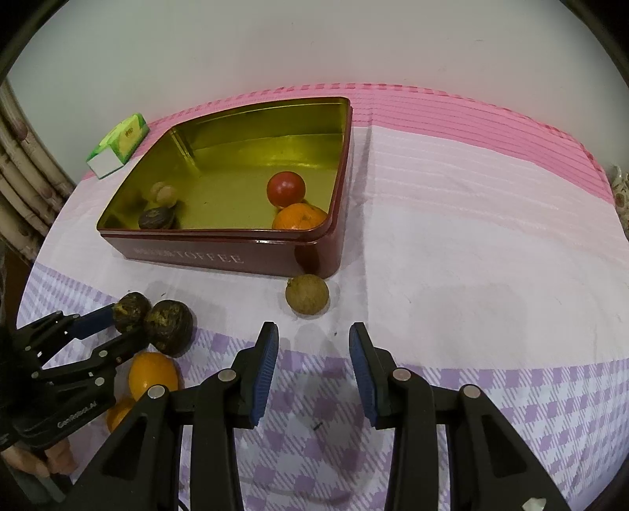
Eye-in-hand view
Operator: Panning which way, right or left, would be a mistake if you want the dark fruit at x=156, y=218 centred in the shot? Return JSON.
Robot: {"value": "right"}
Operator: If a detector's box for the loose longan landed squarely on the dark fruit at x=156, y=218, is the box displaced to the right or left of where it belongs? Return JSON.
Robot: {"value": "left"}
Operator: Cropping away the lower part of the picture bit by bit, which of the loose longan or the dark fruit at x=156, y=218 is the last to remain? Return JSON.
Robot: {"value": "the dark fruit"}
